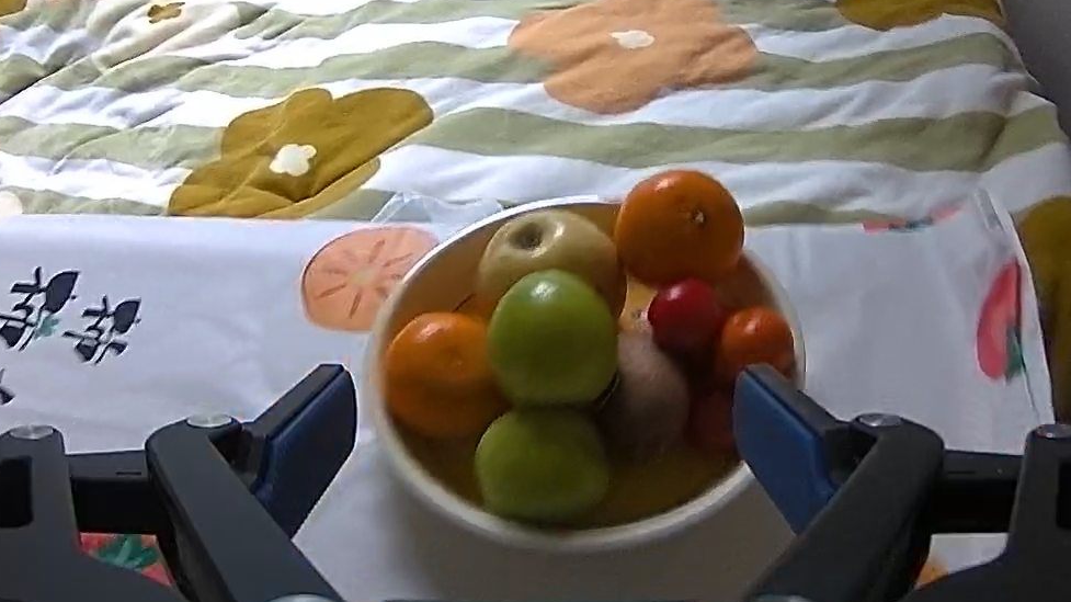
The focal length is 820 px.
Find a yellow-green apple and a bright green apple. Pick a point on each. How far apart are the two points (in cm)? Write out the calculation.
Yellow-green apple: at (544, 248), depth ≈ 37.3 cm
Bright green apple: at (551, 338), depth ≈ 31.6 cm
Gap across the image ≈ 3.1 cm
Depth gap = 37.3 - 31.6 = 5.7 cm
Distance = √(gap across the image² + depth gap²) = √(3.1² + 5.7²) = 6.5 cm
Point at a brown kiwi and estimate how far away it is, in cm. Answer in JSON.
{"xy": [650, 396], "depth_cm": 32.7}
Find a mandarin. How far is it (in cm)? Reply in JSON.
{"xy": [436, 374], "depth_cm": 34.3}
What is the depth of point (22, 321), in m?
0.45
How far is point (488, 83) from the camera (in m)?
0.92
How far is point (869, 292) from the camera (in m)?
0.41
